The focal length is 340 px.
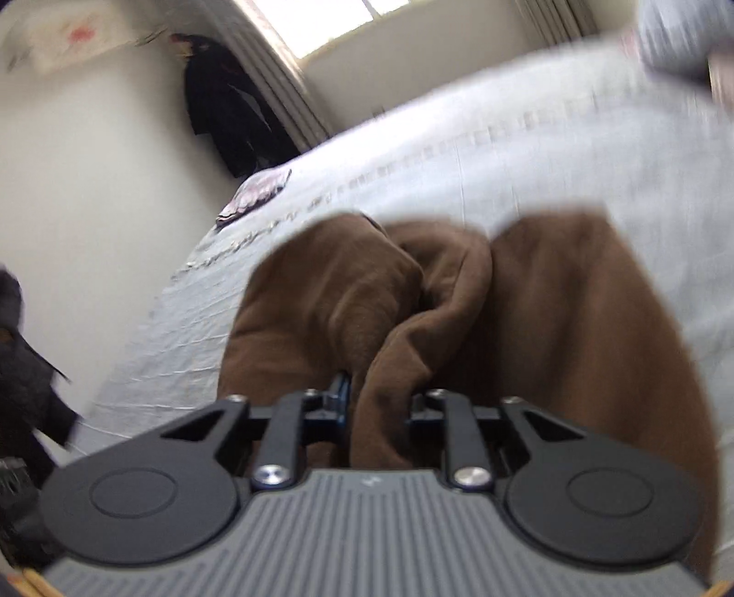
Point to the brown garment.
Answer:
[413, 321]

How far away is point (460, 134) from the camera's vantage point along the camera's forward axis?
2.132 feet

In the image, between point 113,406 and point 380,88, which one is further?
point 380,88

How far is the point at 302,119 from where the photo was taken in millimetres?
2014

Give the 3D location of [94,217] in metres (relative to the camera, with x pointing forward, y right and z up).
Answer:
(1.237, -1.370, 0.385)

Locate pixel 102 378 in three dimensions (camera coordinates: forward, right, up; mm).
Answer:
(1139, -1205, -370)

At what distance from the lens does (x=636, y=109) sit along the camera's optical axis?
0.387 metres

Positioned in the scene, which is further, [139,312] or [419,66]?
[419,66]

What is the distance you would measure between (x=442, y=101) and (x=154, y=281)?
1.577 metres

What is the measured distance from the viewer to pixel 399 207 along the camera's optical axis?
1.725 ft

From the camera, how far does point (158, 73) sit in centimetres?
159.8

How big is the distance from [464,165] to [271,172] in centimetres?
105.3

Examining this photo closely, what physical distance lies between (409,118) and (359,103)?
1.282 m

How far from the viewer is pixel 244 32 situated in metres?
1.601

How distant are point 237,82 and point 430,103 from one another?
150.8 cm

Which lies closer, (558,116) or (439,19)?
(558,116)

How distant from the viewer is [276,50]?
1.704 metres

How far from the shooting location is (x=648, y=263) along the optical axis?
223 mm
